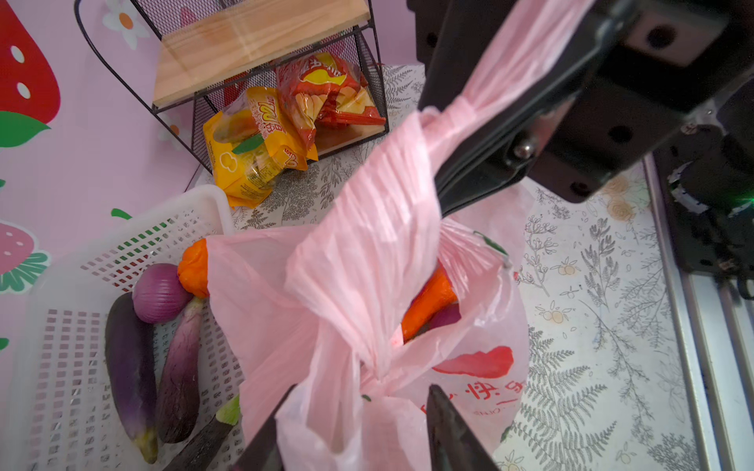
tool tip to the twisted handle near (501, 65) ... 103 millimeters.
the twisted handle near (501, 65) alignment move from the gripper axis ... Right: 34 millimeters, up: 96 millimeters.
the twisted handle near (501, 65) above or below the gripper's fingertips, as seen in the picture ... Above.
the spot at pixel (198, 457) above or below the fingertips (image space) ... Below.
